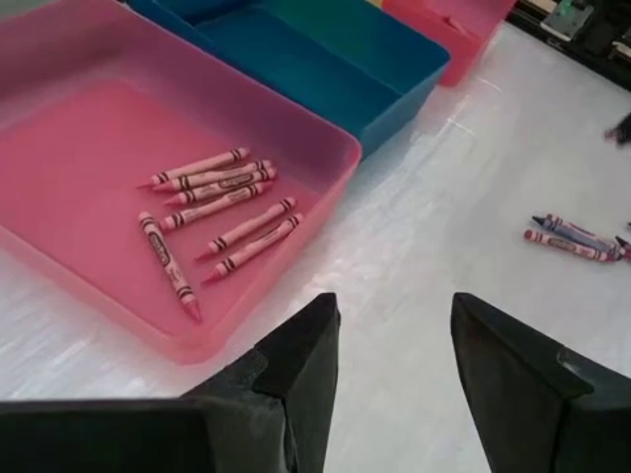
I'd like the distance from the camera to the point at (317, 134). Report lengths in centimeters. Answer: 32.2 centimetres
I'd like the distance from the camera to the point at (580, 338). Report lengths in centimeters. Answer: 32.2 centimetres
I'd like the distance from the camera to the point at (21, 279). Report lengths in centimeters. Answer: 27.0 centimetres
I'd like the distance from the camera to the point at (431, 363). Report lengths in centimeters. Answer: 28.7 centimetres
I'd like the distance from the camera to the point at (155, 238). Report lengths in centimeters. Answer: 29.6 centimetres
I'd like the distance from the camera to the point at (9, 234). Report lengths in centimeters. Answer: 23.7 centimetres
